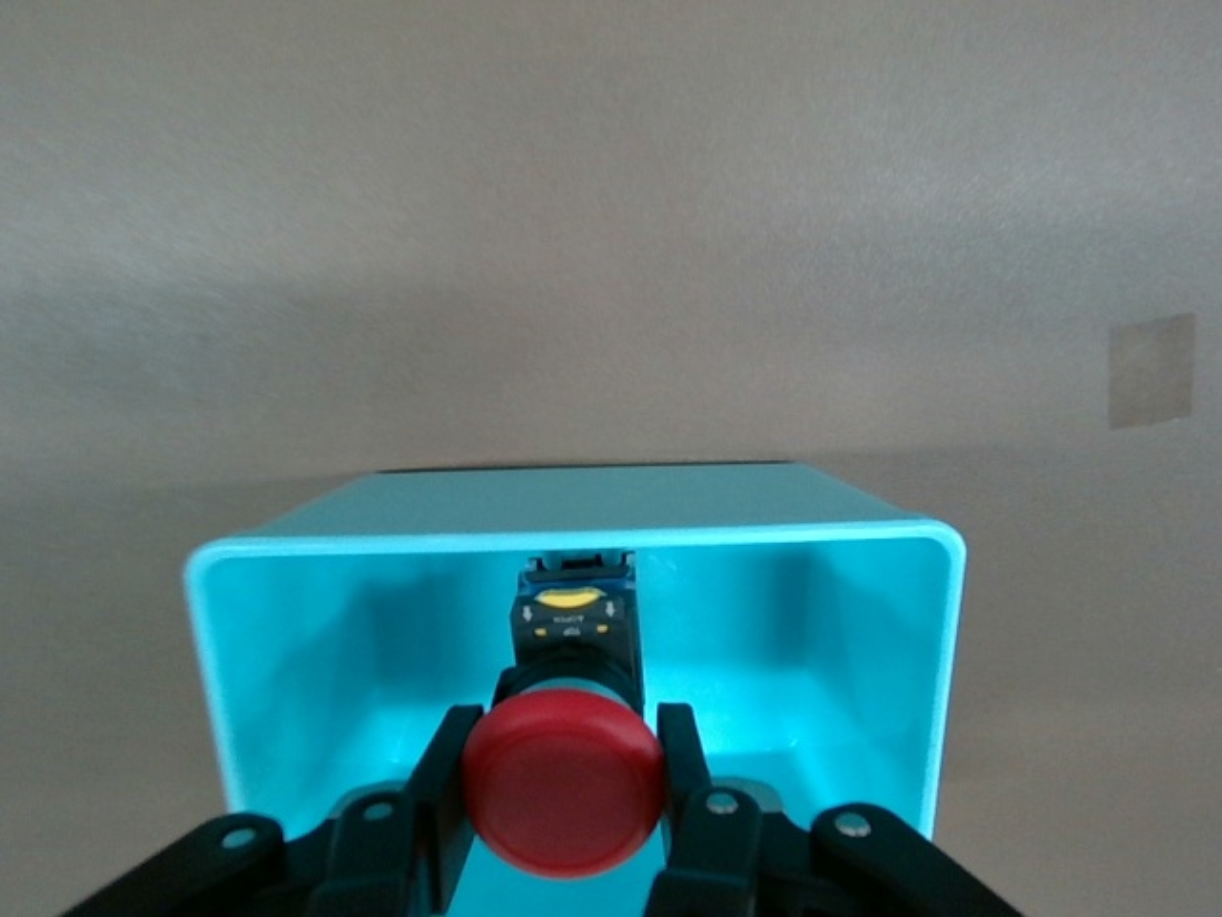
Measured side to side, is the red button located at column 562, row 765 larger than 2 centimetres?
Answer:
Yes.
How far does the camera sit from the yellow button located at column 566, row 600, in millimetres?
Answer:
Somewhere near 162 millimetres.
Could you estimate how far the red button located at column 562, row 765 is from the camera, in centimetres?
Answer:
Somewhere near 12.9 centimetres.
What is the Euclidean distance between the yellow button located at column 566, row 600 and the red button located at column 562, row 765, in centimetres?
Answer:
Somewhere around 4.0 centimetres.
